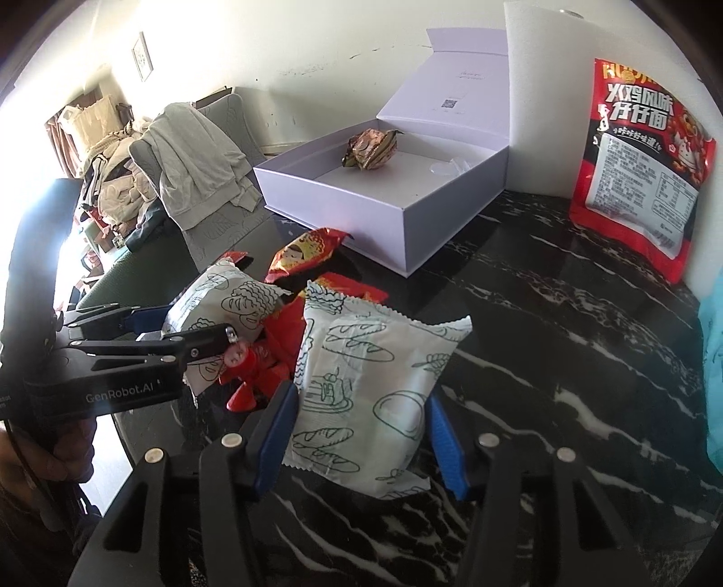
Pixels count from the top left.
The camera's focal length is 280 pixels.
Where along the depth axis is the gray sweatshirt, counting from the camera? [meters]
approximately 0.669 meters
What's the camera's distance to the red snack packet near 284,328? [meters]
approximately 0.169 meters
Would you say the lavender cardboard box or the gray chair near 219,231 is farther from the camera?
the gray chair
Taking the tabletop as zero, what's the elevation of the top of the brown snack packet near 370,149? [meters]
approximately 0.056 meters
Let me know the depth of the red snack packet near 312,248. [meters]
approximately 0.212 meters
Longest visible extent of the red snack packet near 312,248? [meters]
approximately 0.072 meters
